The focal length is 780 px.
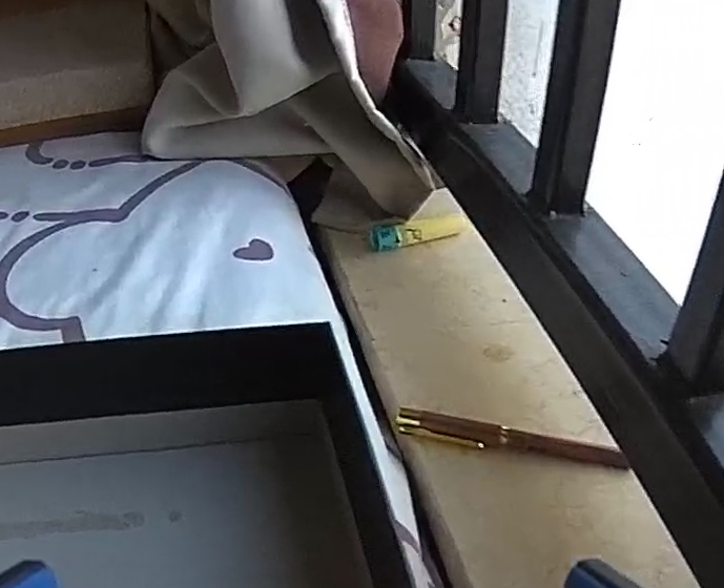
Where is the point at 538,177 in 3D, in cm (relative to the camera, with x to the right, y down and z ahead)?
(9.9, -6.6, 42.8)

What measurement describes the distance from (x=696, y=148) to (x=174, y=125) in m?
0.38

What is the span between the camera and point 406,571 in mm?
236

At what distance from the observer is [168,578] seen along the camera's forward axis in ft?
0.94

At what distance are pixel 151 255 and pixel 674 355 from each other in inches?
12.01

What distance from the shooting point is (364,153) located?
22.92 inches

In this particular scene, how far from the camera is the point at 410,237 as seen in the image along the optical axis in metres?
0.59

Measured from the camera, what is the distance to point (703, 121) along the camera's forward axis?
323 millimetres

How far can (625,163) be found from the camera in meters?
0.40

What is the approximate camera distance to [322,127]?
0.58 meters

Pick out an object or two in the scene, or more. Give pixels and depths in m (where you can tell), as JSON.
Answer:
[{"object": "window ledge", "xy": [470, 330]}, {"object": "yellow lighter", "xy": [417, 232], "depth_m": 0.596}, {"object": "black open box", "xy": [133, 372], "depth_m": 0.314}, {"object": "brown pen", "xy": [512, 440], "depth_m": 0.433}]

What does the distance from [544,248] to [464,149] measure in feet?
0.39

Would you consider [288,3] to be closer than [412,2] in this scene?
Yes

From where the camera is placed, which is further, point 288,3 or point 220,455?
point 288,3

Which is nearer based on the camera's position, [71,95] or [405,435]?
[405,435]

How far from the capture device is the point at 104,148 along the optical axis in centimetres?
58.6

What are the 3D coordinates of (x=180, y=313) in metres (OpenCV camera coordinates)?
(-0.101, 0.010, 0.426)

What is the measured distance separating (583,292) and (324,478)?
0.514ft
